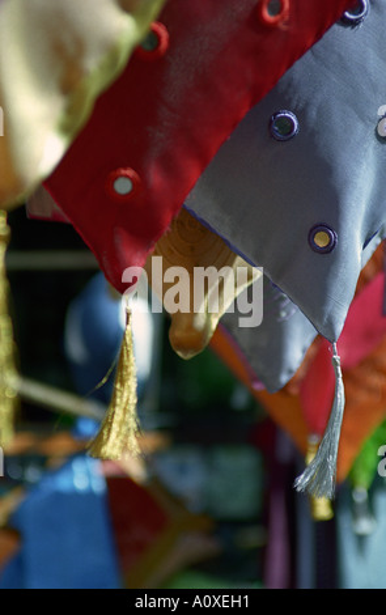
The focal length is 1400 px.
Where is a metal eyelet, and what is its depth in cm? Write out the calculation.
Position in the image: (153, 43)
Edges: (143, 59), (164, 26)
Apparent size = √((164 - 143)² + (59 - 26)²) = 39 px
Real size ≈ 1.8 cm
Depth = focal length · real size / apparent size = 1400 · 1.8 / 39 = 64.6 cm
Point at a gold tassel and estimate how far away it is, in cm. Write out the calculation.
Position in the image: (121, 408)
Edges: (113, 459), (128, 309)
Apparent size = √((128 - 113)² + (459 - 309)²) = 151 px
Real size ≈ 7.6 cm
Depth = focal length · real size / apparent size = 1400 · 7.6 / 151 = 70.5 cm
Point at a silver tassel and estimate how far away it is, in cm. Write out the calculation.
Position in the image: (327, 446)
Edges: (315, 496), (335, 344)
Apparent size = √((335 - 315)² + (496 - 344)²) = 153 px
Real size ≈ 7.7 cm
Depth = focal length · real size / apparent size = 1400 · 7.7 / 153 = 70.5 cm
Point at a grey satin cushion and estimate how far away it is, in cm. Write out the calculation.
Position in the image: (272, 338)
Edges: (266, 276), (275, 390)
Apparent size = √((275 - 266)² + (390 - 276)²) = 114 px
Real size ≈ 6.5 cm
Depth = focal length · real size / apparent size = 1400 · 6.5 / 114 = 79.8 cm
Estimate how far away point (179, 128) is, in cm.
64.7
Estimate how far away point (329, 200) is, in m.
0.678
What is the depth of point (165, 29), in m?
0.649
